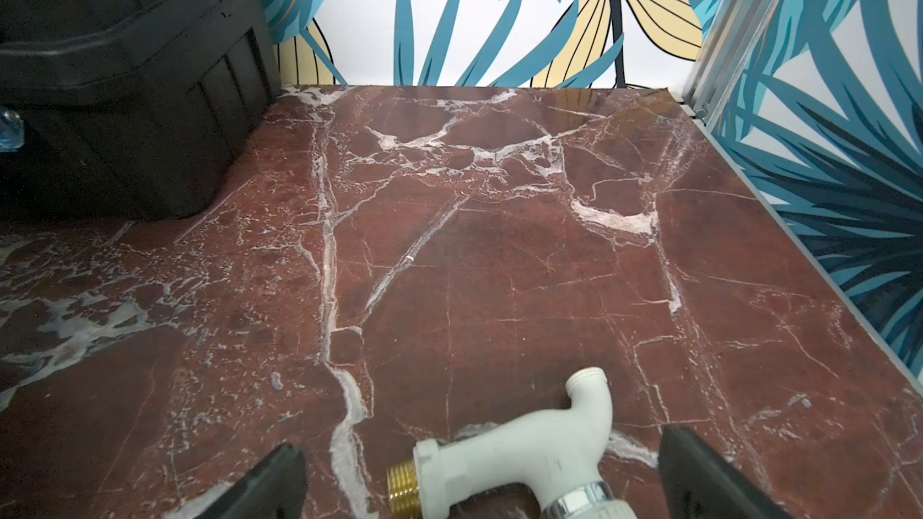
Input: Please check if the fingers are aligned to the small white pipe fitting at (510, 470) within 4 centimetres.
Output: No.
